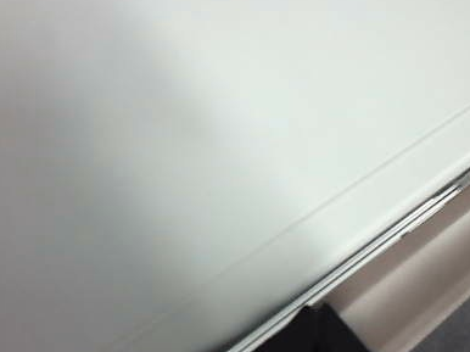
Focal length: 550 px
Which horizontal and vertical shift centers the end effector on the beige handle? Give it in m. Answer: 0.034 m to the right, 0.004 m up
distance from camera to the beige handle? Give it in m. Answer: 0.142 m
